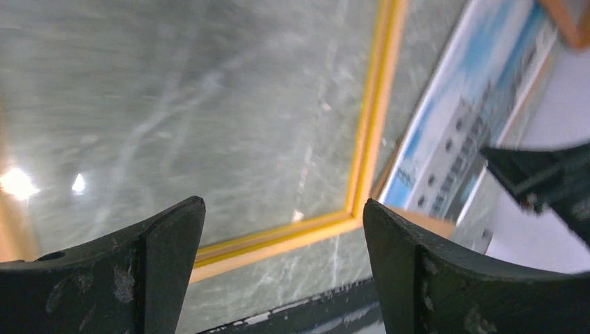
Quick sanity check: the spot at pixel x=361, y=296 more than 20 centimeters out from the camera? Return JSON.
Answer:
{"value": true}
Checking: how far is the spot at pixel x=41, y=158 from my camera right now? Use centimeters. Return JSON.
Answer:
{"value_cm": 19}
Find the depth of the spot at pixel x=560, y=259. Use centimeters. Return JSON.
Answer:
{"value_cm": 65}
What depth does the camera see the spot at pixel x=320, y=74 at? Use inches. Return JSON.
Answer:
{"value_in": 11}
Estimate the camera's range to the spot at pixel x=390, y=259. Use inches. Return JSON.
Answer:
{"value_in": 4}
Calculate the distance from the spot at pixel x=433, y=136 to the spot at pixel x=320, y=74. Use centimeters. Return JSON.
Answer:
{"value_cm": 23}
